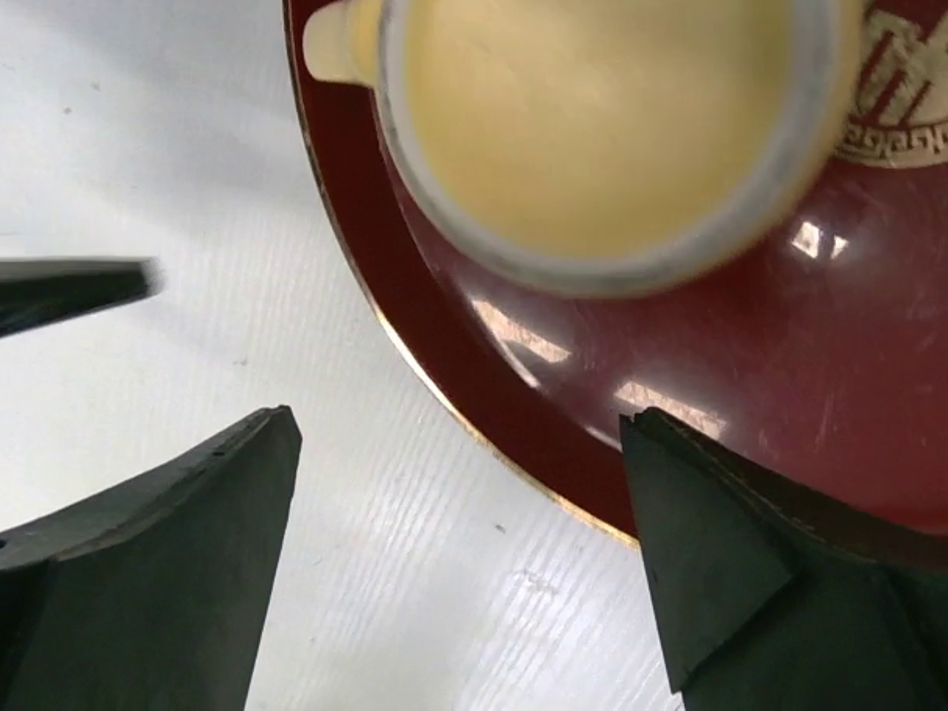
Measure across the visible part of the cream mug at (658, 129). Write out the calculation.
Physical span ≈ 5.9 cm
Opposite edges: (381, 129), (841, 129)
Apparent span = 841 − 381 = 460 px
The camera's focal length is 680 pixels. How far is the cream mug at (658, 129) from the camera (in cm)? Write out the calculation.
Distance = focal length × physical span / apparent span = 680 × 5.9 / 460 = 8.7 cm
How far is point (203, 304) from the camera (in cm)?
24.6
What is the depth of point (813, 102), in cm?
7.7
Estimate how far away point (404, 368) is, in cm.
22.8
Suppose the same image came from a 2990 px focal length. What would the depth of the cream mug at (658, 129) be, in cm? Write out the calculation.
Distance = focal length × physical span / apparent span = 2990 × 5.9 / 460 = 38.4 cm
